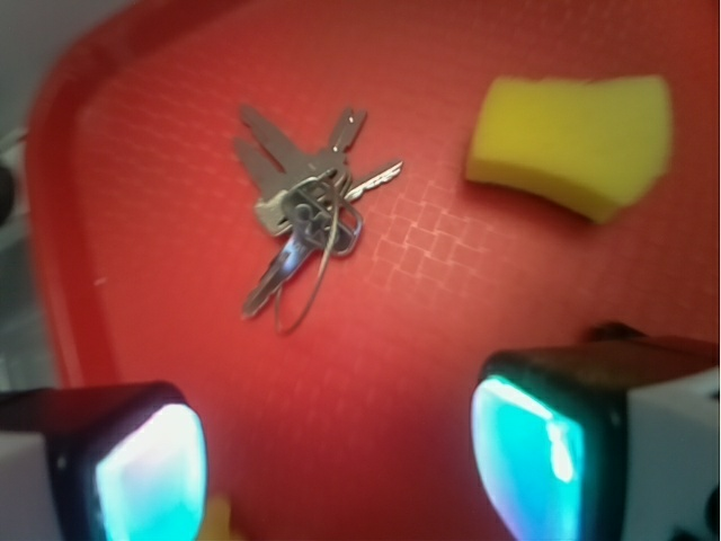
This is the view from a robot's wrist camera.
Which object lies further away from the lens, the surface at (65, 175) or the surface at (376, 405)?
the surface at (65, 175)
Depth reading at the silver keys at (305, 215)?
133 mm
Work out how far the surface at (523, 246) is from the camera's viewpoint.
126 mm
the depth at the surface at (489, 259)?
127 mm
